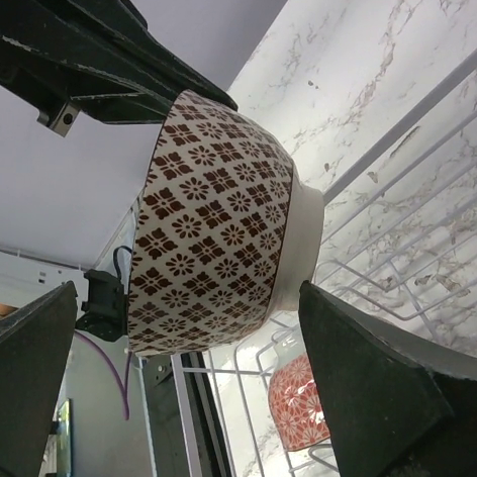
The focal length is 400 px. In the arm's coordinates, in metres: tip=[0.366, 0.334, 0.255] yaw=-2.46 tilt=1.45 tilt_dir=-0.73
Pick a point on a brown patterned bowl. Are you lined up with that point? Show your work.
Brown patterned bowl: pixel (228, 232)
Going straight down, the gripper lands at: (462, 365)
Error right in the picture ≈ 0.032 m (measured in the arm's xy plane; from this camera angle, the point appears left of the landing spot)
Error up in the picture ≈ 0.009 m
Picture right, in the arm's axes = (cos(yaw), sin(yaw)) = (cos(-2.46), sin(-2.46)) = (-0.777, -0.630)
Picture up, in the arm's axes = (-sin(yaw), cos(yaw)) = (0.630, -0.777)
Move = error right · picture right + error up · picture up = 0.032 · (-0.777, -0.630) + 0.009 · (0.630, -0.777) = (-0.019, -0.027) m
Goal = tip + move = (0.366, 0.334) + (-0.019, -0.027) = (0.347, 0.307) m
Length of the move = √((-0.019)² + (-0.027)²) = 0.033 m
Lined up (within 0.02 m)? 0.033 ≥ 0.02, so no
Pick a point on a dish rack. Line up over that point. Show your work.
Dish rack: pixel (419, 248)
Going straight down, the gripper lands at: (462, 365)
Error right in the picture ≈ -0.002 m
Error up in the picture ≈ 0.094 m
Picture right, in the arm's axes = (cos(yaw), sin(yaw)) = (cos(-2.46), sin(-2.46)) = (-0.777, -0.630)
Picture up, in the arm's axes = (-sin(yaw), cos(yaw)) = (0.630, -0.777)
Move = error right · picture right + error up · picture up = -0.002 · (-0.777, -0.630) + 0.094 · (0.630, -0.777) = (0.061, -0.072) m
Goal = tip + move = (0.366, 0.334) + (0.061, -0.072) = (0.427, 0.262) m
Length of the move = √(0.061² + (-0.072)²) = 0.094 m
Lined up before the move (within 0.02 m)? 0.094 ≥ 0.02, so no
